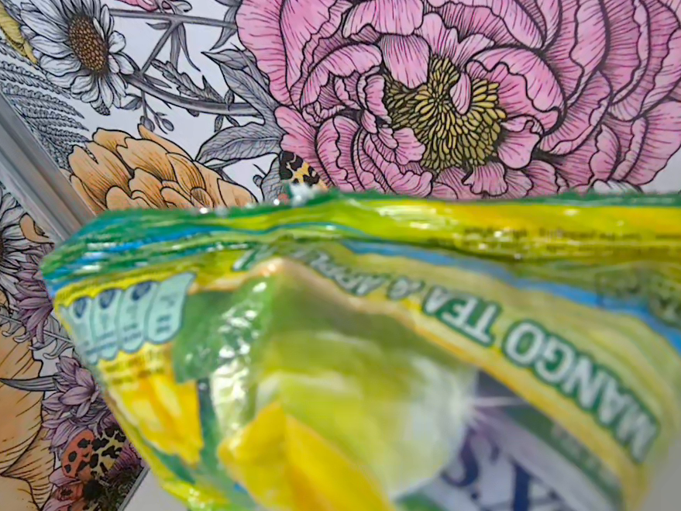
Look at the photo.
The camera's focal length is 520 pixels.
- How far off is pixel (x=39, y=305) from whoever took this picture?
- 65.5 centimeters
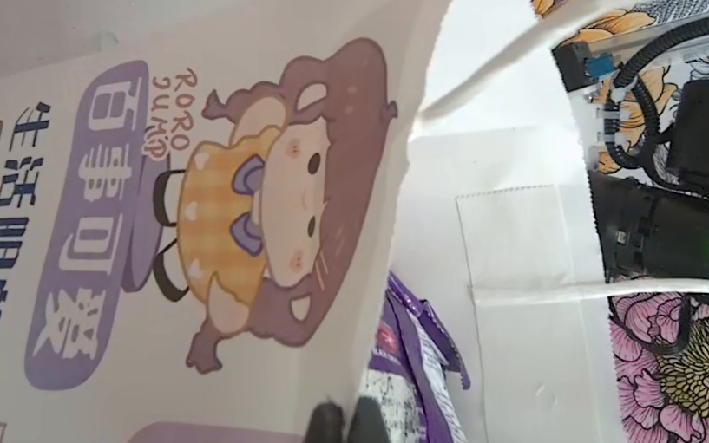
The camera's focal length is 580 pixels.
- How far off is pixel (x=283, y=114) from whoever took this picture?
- 14.2 centimeters
